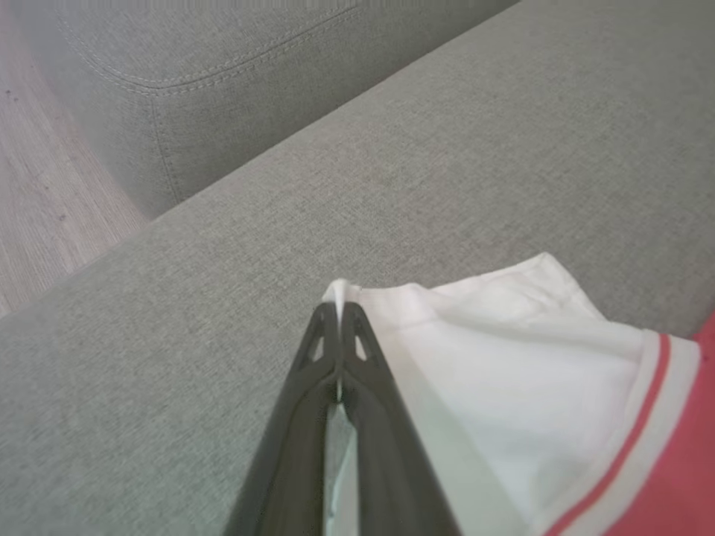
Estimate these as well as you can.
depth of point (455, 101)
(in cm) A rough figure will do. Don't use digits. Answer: Twenty-one centimetres
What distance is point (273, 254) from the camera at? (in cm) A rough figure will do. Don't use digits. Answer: Sixteen centimetres
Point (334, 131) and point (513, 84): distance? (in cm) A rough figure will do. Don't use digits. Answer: Eleven centimetres
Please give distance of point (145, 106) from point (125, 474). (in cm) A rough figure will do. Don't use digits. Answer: Twenty-five centimetres
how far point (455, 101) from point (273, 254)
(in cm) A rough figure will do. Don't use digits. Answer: Thirteen centimetres
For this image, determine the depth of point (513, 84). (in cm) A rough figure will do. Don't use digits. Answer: Twenty-one centimetres
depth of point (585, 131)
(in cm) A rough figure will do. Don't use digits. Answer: Nineteen centimetres
